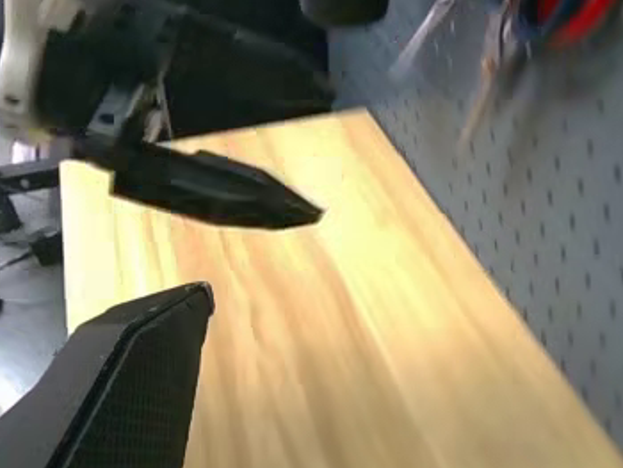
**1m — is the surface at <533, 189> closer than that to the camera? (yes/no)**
yes

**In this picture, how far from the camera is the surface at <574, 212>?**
about 371mm

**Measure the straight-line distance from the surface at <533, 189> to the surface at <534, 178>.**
about 8mm

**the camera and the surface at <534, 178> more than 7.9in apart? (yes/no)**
yes

